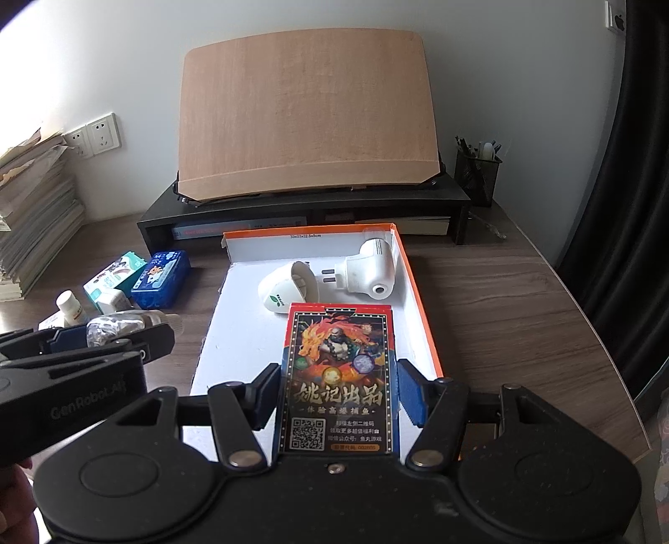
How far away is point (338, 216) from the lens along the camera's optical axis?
49.1 centimetres

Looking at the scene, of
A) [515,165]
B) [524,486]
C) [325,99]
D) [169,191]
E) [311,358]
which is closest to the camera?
[524,486]

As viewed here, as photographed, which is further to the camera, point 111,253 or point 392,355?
point 111,253

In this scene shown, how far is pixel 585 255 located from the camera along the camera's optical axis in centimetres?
60.9

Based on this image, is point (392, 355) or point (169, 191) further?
point (169, 191)

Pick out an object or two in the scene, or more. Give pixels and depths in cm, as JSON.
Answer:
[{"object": "desk", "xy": [494, 318], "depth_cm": 33.2}, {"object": "card box", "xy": [340, 377], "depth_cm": 13.3}]

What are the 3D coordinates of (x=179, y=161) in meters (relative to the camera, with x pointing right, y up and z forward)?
(-0.235, 0.199, 0.399)

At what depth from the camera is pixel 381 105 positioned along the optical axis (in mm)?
393

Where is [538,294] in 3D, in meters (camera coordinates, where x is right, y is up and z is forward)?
(0.274, -0.001, 0.357)

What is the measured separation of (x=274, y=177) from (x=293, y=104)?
0.389 feet

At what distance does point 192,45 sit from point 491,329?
664mm

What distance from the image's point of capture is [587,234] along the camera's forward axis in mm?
579

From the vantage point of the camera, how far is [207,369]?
0.961 feet

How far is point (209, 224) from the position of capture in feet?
1.53

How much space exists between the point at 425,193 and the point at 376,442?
36.3 cm

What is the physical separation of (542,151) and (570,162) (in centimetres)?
10.0

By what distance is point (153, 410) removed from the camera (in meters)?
0.08

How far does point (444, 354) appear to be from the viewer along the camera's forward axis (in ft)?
0.98
